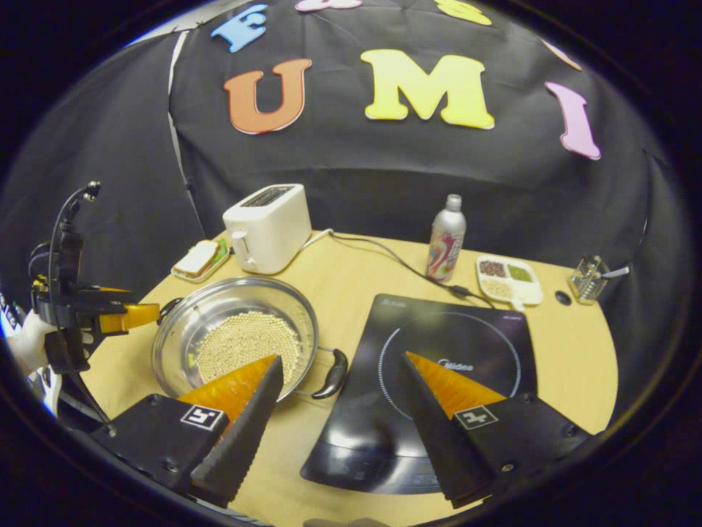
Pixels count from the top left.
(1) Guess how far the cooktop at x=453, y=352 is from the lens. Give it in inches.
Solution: 11.6 inches, roughly.
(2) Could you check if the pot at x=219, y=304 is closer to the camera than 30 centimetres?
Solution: No
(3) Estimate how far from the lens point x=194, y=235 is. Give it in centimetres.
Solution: I'd say 96.8 centimetres.
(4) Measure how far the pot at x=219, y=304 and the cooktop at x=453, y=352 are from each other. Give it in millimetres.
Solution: I get 402 millimetres.
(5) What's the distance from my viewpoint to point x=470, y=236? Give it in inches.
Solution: Approximately 26.9 inches.
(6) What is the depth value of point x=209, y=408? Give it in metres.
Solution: I'd estimate 0.070 metres.
